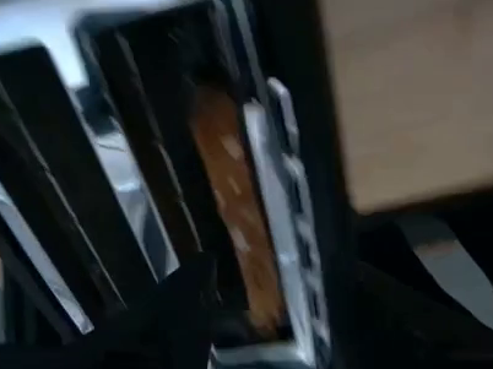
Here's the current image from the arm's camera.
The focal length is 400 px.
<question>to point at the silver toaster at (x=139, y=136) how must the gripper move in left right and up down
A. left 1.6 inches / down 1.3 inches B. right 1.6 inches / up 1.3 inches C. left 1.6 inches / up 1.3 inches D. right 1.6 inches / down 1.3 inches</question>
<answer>C.</answer>
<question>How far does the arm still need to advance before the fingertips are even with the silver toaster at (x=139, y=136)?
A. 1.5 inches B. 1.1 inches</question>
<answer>B.</answer>
